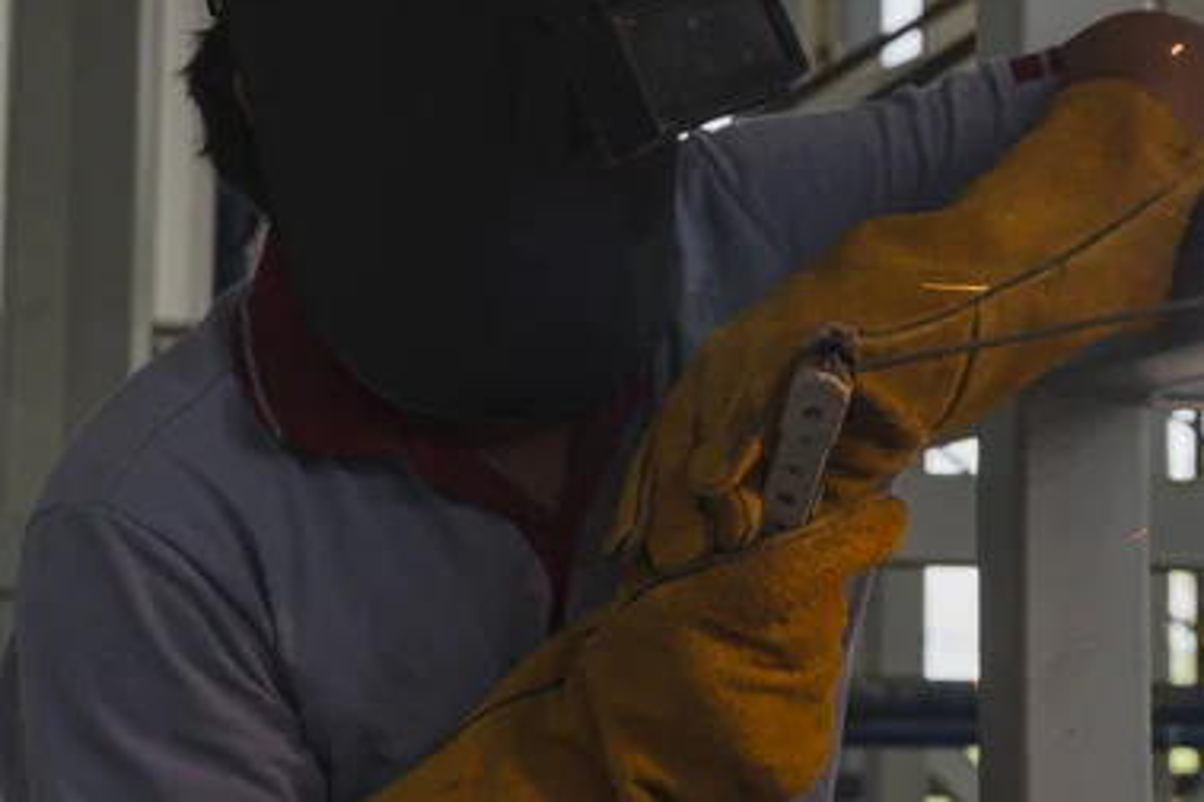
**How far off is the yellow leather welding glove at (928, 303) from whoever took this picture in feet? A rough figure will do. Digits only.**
6

